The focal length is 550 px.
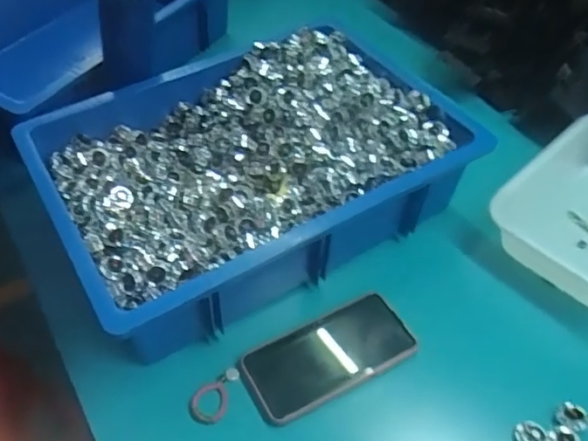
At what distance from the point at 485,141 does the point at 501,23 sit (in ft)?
1.130

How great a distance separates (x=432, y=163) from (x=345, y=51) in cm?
25.4

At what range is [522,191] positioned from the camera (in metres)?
0.698

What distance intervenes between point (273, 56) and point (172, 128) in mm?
169

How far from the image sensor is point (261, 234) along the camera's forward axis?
573 mm

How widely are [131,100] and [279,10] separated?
0.655 m

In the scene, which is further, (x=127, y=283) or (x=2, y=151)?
(x=2, y=151)

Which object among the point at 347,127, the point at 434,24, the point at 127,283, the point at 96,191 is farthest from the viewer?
the point at 434,24

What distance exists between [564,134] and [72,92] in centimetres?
64.9

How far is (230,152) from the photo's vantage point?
2.235ft

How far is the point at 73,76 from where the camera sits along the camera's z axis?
0.705 metres

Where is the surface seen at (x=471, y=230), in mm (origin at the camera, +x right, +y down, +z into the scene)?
(218, 12, 702)

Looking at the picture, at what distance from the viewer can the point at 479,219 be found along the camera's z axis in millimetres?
713

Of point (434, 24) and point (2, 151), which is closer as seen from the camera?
point (2, 151)

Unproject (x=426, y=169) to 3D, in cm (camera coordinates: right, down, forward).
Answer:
(14.1, -5.4, 60.2)

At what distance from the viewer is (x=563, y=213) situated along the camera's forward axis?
73.6 cm

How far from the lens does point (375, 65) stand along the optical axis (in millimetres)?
771

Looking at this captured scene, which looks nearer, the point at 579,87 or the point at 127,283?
the point at 127,283

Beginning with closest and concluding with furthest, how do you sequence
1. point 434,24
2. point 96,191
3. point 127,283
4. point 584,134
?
1. point 127,283
2. point 96,191
3. point 584,134
4. point 434,24

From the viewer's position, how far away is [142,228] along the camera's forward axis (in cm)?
57.1

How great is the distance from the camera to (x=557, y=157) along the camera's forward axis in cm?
76.2

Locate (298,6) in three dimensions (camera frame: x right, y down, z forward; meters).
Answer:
(0.008, -0.472, 1.225)

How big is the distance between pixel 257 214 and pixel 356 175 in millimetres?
124
